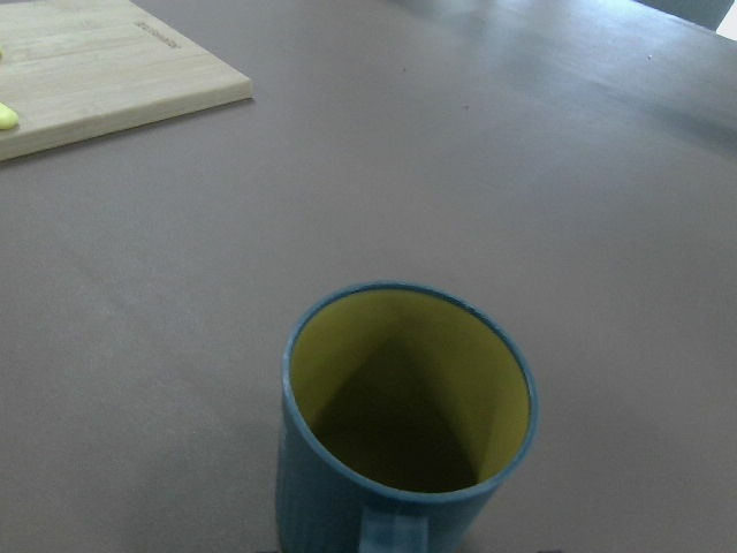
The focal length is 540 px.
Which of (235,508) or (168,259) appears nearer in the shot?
(235,508)

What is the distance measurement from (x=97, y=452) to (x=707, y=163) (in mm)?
618

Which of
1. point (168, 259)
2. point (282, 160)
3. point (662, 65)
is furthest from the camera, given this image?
point (662, 65)

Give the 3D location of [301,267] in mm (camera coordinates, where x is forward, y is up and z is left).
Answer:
(338, 8, 43)

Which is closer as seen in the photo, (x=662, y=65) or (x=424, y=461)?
(x=424, y=461)

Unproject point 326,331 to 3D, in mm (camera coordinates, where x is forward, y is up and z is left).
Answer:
(193, -19, 15)

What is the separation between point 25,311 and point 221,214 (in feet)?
0.431

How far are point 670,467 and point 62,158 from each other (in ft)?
1.403

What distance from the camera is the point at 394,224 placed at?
1.283 ft

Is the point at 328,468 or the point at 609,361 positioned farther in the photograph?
the point at 609,361

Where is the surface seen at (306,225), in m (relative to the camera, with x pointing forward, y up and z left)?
(0.371, 0.038, 0.043)

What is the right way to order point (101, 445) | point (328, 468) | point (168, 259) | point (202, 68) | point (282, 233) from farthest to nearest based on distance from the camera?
point (202, 68)
point (282, 233)
point (168, 259)
point (101, 445)
point (328, 468)

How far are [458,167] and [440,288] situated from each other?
0.527 feet

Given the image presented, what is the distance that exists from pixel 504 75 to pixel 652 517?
1.763ft

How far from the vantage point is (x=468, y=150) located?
0.493 meters

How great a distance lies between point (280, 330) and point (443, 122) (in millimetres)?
317

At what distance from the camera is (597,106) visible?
631 mm

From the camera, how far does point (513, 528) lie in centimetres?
23.9

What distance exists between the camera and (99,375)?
258 millimetres

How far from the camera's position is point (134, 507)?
21.7 centimetres

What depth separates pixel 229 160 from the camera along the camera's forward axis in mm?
413

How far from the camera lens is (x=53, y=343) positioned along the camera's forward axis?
0.266 meters

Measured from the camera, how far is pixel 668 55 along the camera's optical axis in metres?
0.846
